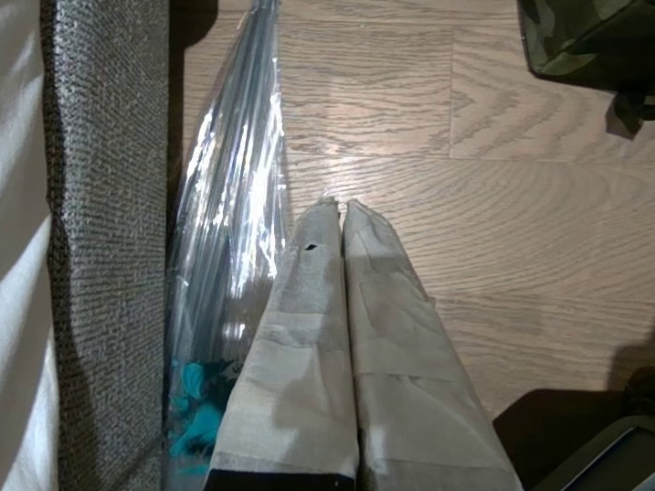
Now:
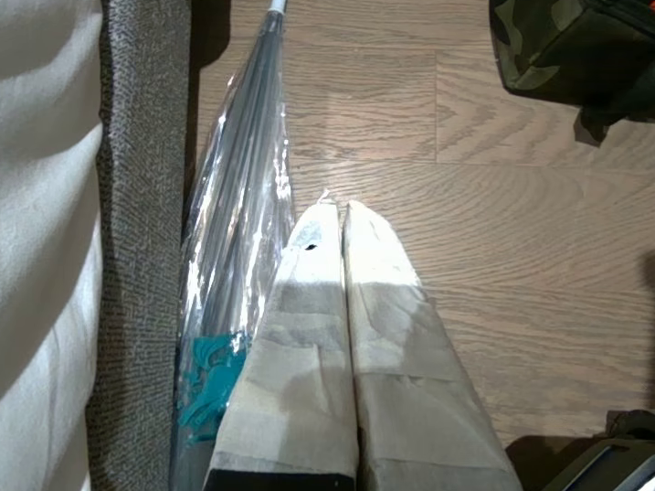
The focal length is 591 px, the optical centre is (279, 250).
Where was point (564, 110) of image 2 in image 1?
[595, 96]
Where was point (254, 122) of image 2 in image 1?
[246, 117]
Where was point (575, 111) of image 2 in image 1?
[608, 97]
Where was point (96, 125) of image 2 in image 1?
[40, 224]
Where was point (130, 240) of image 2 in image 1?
[96, 325]
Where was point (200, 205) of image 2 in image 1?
[186, 221]
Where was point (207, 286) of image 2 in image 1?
[197, 306]
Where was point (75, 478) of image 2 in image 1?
out of view
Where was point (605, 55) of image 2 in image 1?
[651, 46]
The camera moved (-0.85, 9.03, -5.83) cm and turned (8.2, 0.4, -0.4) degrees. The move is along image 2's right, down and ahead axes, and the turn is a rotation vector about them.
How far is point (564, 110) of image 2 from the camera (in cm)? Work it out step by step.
In image 1: (595, 96)
Lens distortion: small
Corrected for the turn = (595, 96) rotated by (-8.2, -0.4, 0.4) degrees = (582, 186)
Disparity in y = 186 − 110 = 76 px
Pixels from centre = 186 − 250 = -64 px
Depth = (focal length × move down − pixels from centre × move ahead) / disparity = (591 × 9.03 − (-64) × (-5.83)) / 76 = (5336.73 − 373.12) / 76 = 4963.61 / 76 = 65.3 cm
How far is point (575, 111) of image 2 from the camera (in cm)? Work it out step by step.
In image 1: (608, 97)
Lens distortion: small
Corrected for the turn = (608, 97) rotated by (-8.2, -0.4, 0.4) degrees = (595, 187)
Disparity in y = 187 − 111 = 76 px
Pixels from centre = 187 − 250 = -63 px
Depth = (focal length × move down − pixels from centre × move ahead) / disparity = (591 × 9.03 − (-63) × (-5.83)) / 76 = (5336.73 − 367.29) / 76 = 4969.44 / 76 = 65.4 cm
